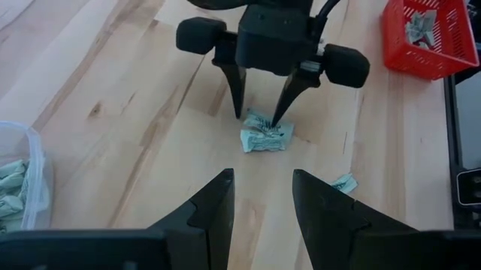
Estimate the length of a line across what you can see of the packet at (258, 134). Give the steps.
Actual size: about 5.9 cm
Edges: (242, 129), (288, 144)
Apparent size = sqrt((288 - 242)^2 + (144 - 129)^2) = 48 px
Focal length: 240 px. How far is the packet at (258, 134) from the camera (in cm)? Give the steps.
Distance = focal length * actual size / apparent size = 240 * 5.9 / 48 = 29.5 cm
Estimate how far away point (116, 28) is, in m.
0.317
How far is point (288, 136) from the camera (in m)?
0.300
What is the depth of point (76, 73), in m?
0.283
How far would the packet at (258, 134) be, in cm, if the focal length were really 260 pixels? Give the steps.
Distance = focal length * actual size / apparent size = 260 * 5.9 / 48 = 32.0 cm
